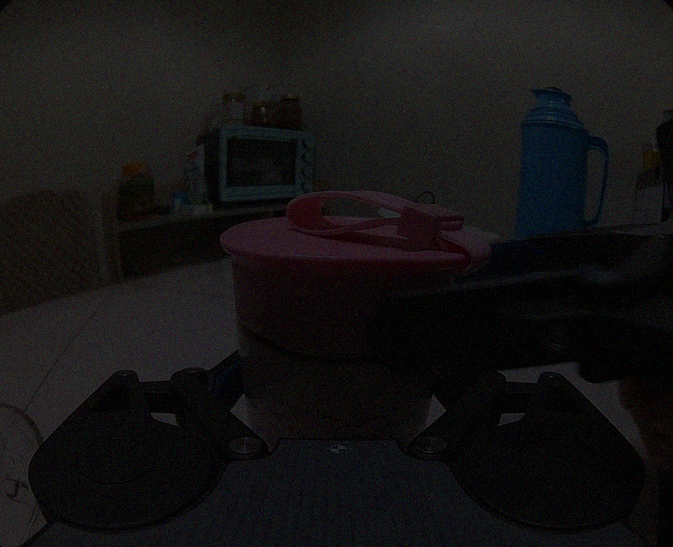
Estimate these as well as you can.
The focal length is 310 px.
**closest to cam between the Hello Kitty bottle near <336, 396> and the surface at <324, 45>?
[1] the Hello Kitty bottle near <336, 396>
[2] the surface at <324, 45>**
1

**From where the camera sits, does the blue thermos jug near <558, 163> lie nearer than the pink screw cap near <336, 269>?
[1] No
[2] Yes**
1

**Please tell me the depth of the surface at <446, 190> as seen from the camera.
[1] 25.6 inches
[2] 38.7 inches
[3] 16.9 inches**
2

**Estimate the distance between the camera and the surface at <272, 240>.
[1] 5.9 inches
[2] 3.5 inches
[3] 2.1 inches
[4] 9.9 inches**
2

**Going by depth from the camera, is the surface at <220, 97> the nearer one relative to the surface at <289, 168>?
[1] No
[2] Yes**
2

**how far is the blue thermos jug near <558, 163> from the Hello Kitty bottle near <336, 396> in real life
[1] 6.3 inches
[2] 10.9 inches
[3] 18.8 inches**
3

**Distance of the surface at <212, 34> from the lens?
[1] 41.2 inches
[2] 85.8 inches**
1

